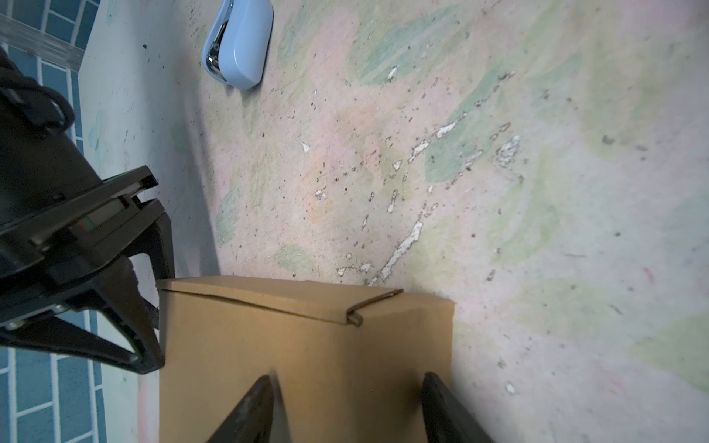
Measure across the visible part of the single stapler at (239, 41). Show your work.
Actual size: about 4.2 cm
Endpoints: (207, 35), (268, 47)
Size in the image = sqrt((268 - 207)^2 + (47 - 35)^2) = 62 px
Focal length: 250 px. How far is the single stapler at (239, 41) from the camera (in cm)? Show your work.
Distance from the camera = focal length * actual size / size in the image = 250 * 4.2 / 62 = 16.9 cm
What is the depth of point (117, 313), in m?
0.116
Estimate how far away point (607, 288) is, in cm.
8.2
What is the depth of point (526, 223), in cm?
9.4
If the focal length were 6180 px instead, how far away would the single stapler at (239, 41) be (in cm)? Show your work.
Distance from the camera = focal length * actual size / size in the image = 6180 * 4.2 / 62 = 418.6 cm
